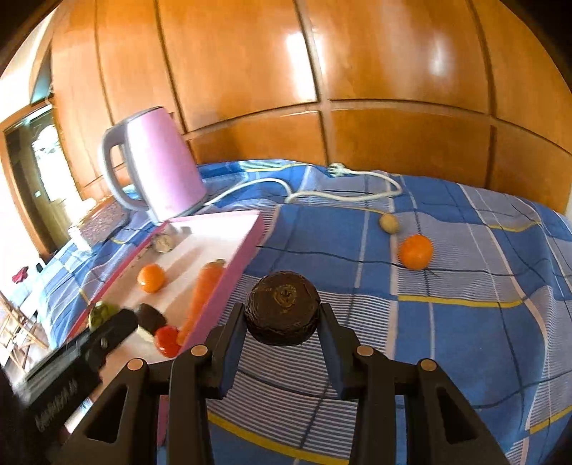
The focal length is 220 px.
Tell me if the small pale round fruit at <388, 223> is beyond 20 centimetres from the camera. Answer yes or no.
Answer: yes
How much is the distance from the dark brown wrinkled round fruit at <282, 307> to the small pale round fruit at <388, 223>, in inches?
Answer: That's roughly 8.6 inches.
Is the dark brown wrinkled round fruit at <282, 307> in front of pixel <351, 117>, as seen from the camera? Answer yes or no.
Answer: yes
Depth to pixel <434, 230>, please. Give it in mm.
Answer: 245 millimetres from the camera.
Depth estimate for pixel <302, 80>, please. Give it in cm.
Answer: 35.5 centimetres, roughly.
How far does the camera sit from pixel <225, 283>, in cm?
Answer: 21.1 centimetres, roughly.
